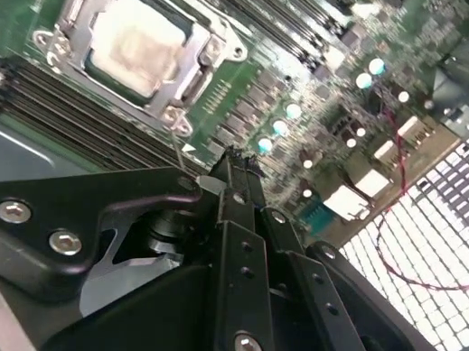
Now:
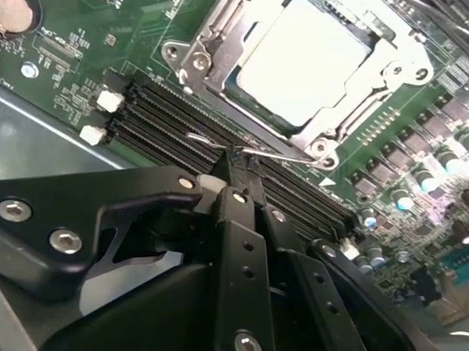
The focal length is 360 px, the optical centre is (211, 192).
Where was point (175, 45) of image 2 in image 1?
[44, 34]
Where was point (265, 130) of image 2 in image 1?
[125, 102]
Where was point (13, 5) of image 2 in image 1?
out of view
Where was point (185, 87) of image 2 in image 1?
[54, 68]
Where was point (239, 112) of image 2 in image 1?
[100, 87]
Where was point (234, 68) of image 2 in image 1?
[88, 50]
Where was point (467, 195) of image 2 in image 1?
[302, 155]
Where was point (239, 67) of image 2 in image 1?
[92, 49]
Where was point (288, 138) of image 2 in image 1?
[143, 108]
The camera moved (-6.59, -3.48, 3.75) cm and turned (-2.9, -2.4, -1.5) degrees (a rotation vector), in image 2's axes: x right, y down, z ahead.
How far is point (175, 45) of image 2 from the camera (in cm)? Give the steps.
Match in image 1: (44, 34)
Lens distortion: small
Corrected for the turn = (44, 34) rotated by (2.9, 2.4, 1.5) degrees = (63, 11)
Disparity in x = 63 - 175 = -112 px
Pixels from centre = 63 - 211 = -148 px
Depth = (focal length × move right - pixels from centre × move ahead) / disparity = (360 × (-6.59) - (-148) × 3.75) / (-112) = (-2372.4 - (-555)) / (-112) = -1817.4 / (-112) = 16.2 cm
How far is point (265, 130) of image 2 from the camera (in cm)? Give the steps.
Match in image 1: (125, 102)
Lens distortion: small
Corrected for the turn = (125, 102) rotated by (2.9, 2.4, 1.5) degrees = (142, 81)
Disparity in x = 142 - 265 = -123 px
Pixels from centre = 142 - 211 = -69 px
Depth = (focal length × move right - pixels from centre × move ahead) / disparity = (360 × (-6.59) - (-69) × 3.75) / (-123) = (-2372.4 - (-258.75)) / (-123) = -2113.65 / (-123) = 17.2 cm
